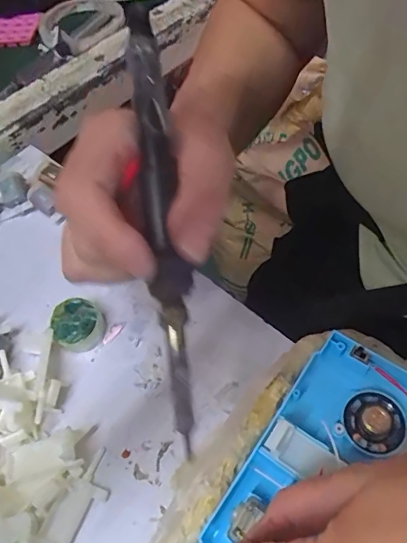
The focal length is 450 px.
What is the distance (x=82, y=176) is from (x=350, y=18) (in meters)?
0.17

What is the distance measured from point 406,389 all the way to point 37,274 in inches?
9.96

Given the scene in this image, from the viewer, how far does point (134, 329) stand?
0.977 ft

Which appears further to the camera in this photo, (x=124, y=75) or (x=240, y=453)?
(x=124, y=75)

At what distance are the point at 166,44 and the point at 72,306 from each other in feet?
1.06

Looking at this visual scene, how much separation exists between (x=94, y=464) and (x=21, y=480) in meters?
0.04

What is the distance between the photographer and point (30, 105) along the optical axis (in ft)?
1.35

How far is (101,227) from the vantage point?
6.62 inches

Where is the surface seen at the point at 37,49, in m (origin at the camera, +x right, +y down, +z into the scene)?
(-0.180, -0.240, 0.479)

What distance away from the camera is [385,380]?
23.0 centimetres

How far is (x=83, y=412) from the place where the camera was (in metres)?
0.27

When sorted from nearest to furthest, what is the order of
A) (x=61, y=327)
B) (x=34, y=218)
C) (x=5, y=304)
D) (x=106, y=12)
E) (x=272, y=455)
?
(x=272, y=455) → (x=61, y=327) → (x=5, y=304) → (x=34, y=218) → (x=106, y=12)

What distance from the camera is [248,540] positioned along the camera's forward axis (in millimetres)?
173

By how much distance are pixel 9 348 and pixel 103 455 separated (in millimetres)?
95

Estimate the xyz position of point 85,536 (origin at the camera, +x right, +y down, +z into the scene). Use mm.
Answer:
(-62, 138, 236)

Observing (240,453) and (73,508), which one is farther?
(73,508)

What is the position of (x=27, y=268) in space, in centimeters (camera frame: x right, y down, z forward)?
(-13.1, -0.2, 33.2)

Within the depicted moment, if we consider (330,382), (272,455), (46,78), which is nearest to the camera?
(272,455)

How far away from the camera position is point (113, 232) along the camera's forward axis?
17.0cm

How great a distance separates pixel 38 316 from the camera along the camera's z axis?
31.0cm

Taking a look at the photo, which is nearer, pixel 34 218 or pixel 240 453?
pixel 240 453

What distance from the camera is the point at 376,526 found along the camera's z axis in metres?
0.12

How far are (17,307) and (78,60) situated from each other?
0.896ft
